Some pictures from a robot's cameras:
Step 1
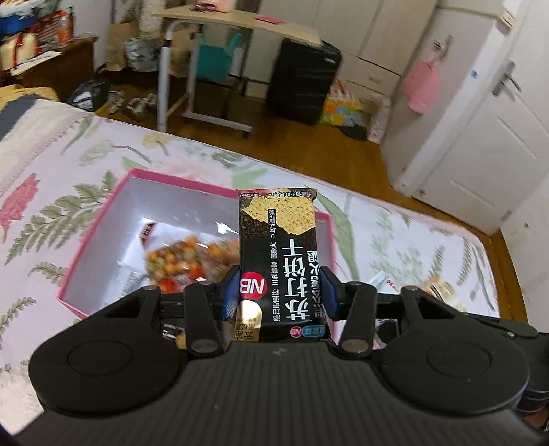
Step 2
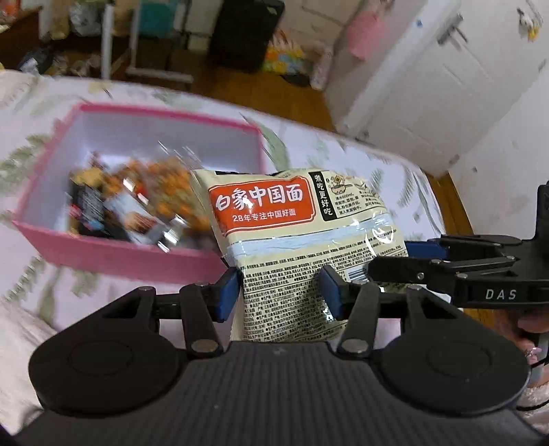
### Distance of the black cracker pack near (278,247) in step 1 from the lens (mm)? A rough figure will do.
160

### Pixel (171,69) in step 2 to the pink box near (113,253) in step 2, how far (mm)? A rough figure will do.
1426

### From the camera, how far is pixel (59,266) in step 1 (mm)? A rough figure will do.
281

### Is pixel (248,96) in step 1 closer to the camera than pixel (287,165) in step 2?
No.

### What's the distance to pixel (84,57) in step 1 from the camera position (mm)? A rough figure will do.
758

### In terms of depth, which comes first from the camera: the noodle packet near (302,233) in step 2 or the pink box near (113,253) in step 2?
noodle packet

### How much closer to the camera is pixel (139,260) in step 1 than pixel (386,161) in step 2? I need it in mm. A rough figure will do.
311

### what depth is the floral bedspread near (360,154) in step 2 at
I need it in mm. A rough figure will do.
611

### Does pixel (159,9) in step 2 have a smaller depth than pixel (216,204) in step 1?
No.

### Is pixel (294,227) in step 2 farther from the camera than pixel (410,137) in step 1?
No.

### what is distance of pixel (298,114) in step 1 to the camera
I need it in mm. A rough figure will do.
1567

